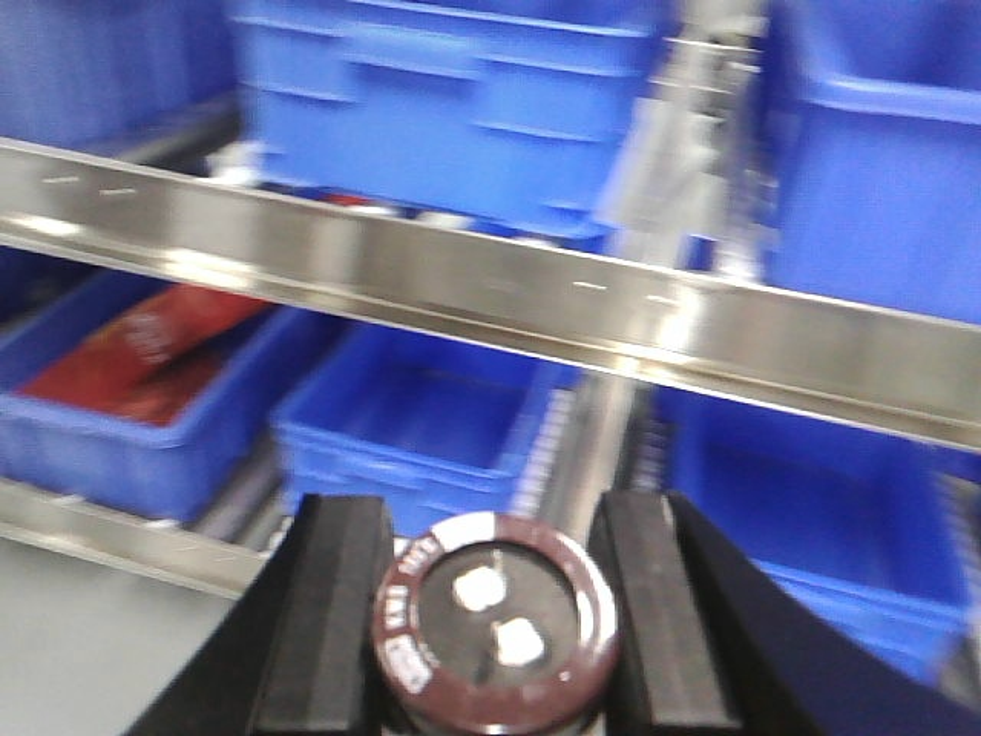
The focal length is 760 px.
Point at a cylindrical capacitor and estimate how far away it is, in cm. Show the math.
Pixel: (495, 621)
Edge pixels: (373, 624), (615, 624)
Apparent size = 615 − 373 = 242 px
Physical size ≈ 2.9 cm
Depth = focal length × physical size / apparent size = 760 × 2.9 / 242 = 9.1 cm
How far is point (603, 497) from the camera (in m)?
0.112
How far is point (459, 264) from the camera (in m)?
0.584
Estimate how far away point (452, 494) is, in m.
0.929
